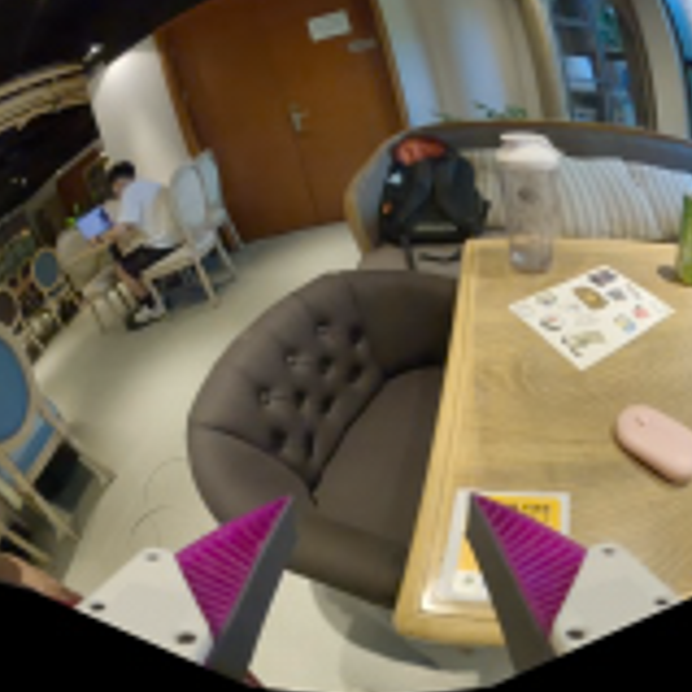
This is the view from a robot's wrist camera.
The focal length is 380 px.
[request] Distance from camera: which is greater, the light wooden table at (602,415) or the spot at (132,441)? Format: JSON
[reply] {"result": "spot at (132,441)"}
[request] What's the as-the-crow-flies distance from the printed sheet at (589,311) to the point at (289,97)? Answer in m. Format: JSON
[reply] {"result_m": 3.110}
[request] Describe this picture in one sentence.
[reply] A gripper with magenta fingers is held near a wooden table and a dark tufted armchair in a room where a person sits at a laptop in the background.
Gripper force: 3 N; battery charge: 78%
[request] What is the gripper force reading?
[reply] The gripper force is 3 N.
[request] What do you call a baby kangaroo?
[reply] A baby kangaroo is called a joey.
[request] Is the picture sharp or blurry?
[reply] It is rather blurry, with little fine detail.
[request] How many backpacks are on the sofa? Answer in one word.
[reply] One
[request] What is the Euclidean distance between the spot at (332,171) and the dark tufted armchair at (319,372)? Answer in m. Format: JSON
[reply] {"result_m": 2.759}
